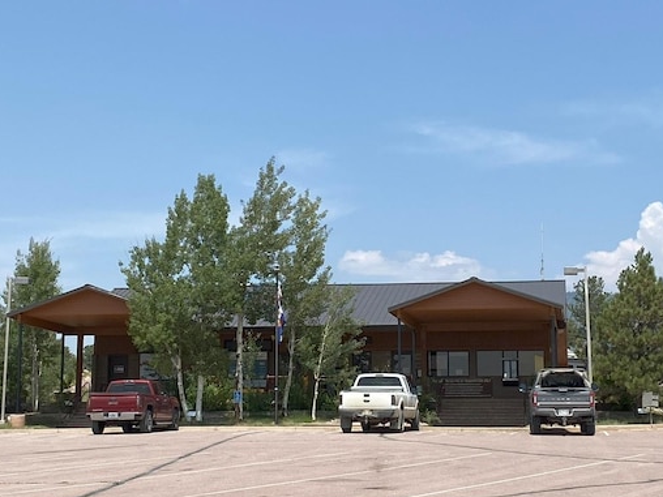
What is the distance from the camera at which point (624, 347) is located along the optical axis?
35530 mm

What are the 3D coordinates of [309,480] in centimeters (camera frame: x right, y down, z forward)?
(-34, 367, 1419)

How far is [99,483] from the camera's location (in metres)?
14.1

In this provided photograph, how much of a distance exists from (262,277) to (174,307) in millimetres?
4421

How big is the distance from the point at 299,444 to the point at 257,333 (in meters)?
22.6

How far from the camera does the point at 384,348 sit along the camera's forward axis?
152 ft

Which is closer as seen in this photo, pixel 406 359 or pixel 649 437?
pixel 649 437

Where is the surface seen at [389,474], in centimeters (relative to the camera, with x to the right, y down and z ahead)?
(97, 377, 1501)

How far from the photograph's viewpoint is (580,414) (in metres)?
26.8

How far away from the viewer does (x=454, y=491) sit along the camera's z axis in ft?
41.6

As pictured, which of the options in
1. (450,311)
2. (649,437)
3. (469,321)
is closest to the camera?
(649,437)

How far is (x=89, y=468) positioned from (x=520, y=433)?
51.9 feet

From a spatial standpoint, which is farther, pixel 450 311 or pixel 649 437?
pixel 450 311

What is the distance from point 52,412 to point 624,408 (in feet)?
84.4

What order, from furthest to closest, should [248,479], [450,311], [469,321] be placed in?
[469,321] → [450,311] → [248,479]

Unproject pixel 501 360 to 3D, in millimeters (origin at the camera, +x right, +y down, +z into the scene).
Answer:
(8610, 5678, 45494)

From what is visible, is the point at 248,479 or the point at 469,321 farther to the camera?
the point at 469,321

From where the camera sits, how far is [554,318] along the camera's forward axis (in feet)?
122

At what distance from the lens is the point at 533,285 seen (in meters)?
50.5

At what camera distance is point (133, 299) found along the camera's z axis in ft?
124

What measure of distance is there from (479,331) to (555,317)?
849 centimetres

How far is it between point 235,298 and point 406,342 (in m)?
12.5

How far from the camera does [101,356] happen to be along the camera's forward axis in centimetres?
4809
